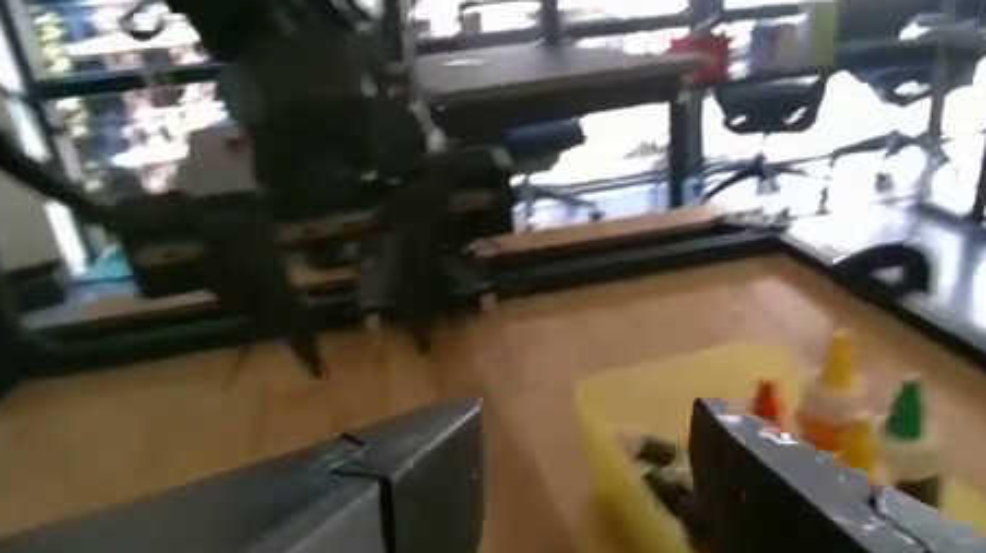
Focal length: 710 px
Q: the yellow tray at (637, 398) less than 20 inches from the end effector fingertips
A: yes
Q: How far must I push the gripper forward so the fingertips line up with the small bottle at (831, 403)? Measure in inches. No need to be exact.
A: 7 inches or so.
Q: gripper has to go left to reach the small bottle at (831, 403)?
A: no
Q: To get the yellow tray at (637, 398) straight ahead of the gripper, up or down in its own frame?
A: You'd move down.
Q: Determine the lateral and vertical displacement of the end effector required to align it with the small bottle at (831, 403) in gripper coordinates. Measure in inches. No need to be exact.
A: You'd move 5 inches right and 4 inches down.
